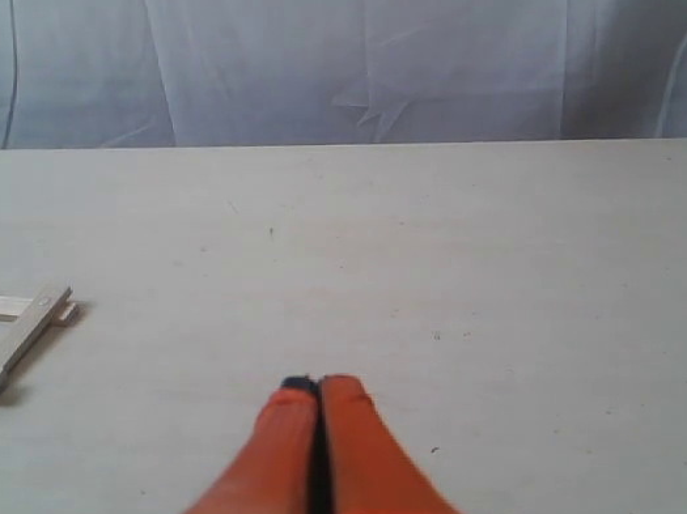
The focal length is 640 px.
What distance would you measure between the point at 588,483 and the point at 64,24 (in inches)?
28.47

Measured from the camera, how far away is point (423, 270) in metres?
0.485

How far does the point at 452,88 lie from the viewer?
73.9 cm

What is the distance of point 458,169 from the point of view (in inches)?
24.78

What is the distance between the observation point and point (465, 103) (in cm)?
74.7

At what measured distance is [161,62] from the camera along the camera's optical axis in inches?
29.76

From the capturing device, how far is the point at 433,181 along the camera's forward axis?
61.0 centimetres

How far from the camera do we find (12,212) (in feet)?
1.930

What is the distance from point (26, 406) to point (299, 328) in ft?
0.557

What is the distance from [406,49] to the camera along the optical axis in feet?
2.356

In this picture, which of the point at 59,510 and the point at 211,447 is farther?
the point at 211,447

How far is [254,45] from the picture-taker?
732 mm

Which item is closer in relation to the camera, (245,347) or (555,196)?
(245,347)

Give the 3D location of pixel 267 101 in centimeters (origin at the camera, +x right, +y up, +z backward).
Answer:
(-9.1, 18.6, -76.5)

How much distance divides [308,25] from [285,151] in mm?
148

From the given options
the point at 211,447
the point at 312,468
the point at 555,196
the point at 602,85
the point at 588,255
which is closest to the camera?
the point at 312,468

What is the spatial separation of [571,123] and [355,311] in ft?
1.458

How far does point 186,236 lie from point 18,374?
18.1 centimetres

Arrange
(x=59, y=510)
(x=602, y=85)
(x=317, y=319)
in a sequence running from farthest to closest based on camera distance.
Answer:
(x=602, y=85)
(x=317, y=319)
(x=59, y=510)

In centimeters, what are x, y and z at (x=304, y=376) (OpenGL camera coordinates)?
(-2.4, -7.3, -39.3)

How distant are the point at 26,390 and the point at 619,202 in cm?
47.9

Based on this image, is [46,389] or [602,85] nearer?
[46,389]

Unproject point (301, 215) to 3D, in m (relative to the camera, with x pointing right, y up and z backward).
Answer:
(-0.037, 0.037, -0.564)
